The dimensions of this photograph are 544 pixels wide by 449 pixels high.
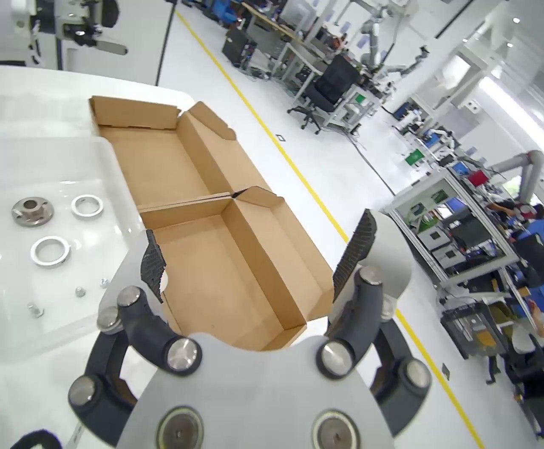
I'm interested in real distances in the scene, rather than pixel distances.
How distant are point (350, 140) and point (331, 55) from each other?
1.566 m

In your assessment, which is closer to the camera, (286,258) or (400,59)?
(286,258)

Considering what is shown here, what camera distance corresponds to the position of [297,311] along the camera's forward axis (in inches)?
15.82

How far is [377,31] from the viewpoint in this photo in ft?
8.726

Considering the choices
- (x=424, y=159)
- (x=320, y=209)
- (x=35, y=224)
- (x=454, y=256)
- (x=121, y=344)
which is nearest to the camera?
(x=121, y=344)

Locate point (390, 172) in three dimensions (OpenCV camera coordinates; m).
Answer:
(2.575, -0.891, 3.996)

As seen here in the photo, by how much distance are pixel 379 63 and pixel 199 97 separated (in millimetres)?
3028

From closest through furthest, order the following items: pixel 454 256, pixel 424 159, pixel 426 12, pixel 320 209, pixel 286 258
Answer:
1. pixel 286 258
2. pixel 320 209
3. pixel 454 256
4. pixel 426 12
5. pixel 424 159

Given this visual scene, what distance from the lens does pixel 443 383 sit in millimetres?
1614

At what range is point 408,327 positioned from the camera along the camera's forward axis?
179.0cm

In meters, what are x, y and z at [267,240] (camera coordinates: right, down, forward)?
(0.010, 0.058, 0.497)

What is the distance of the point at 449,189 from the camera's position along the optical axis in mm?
2314

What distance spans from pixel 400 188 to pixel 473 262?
181.9 centimetres

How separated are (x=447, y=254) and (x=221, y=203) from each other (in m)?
3.111

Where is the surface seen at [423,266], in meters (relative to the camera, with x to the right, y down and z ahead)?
(2.134, 0.659, 2.573)

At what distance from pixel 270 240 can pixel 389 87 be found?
492.5cm

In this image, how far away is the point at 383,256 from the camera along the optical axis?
0.273 ft

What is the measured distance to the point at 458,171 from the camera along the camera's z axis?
2.421 metres

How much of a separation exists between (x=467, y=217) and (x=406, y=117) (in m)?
4.105

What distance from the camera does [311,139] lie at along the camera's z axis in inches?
119.18

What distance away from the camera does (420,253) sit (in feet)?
8.260

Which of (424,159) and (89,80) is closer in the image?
(89,80)

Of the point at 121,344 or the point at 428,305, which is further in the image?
the point at 428,305
